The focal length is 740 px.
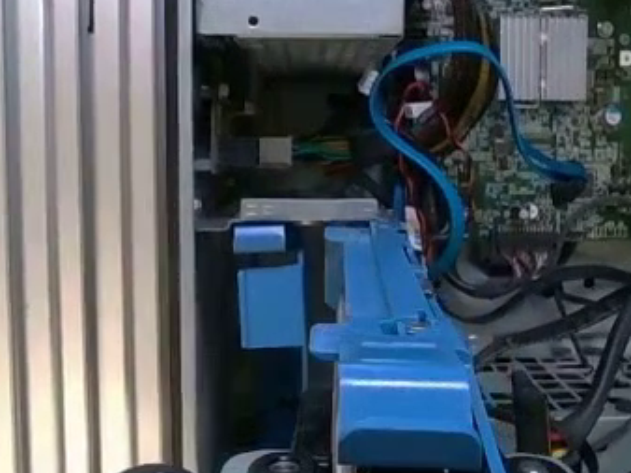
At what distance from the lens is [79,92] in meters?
0.38

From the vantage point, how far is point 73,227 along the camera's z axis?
1.269 feet

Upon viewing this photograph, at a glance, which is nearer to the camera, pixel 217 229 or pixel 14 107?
pixel 217 229

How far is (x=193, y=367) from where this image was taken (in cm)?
22.9

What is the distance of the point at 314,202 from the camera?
237mm

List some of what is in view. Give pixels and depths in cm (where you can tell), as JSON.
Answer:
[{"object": "disk", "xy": [407, 429], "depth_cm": 10.4}, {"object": "drive cage", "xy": [622, 380]}, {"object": "blue data cable", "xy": [419, 157]}, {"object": "black cables", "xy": [603, 298]}]

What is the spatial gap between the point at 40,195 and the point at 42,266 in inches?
1.46

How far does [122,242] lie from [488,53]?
8.53 inches

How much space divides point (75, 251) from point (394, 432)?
1.032 ft

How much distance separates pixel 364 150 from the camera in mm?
318

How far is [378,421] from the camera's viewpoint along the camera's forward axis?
105 millimetres

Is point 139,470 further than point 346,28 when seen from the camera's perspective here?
No

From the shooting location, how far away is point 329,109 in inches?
14.35

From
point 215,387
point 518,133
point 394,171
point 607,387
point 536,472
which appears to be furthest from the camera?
point 518,133

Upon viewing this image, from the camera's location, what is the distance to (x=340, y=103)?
1.189 ft

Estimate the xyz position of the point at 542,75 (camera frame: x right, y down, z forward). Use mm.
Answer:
(112, -79, 360)

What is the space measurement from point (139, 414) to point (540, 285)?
8.68 inches

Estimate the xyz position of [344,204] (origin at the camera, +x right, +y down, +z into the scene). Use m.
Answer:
(0.009, -0.010, 0.239)
